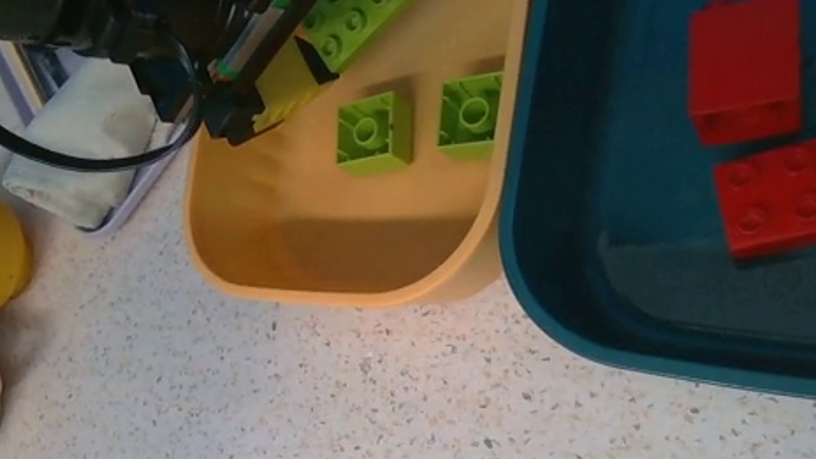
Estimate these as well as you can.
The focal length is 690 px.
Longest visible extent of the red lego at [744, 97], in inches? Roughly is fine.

Approximately 2 in

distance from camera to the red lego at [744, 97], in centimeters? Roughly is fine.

Approximately 23 cm

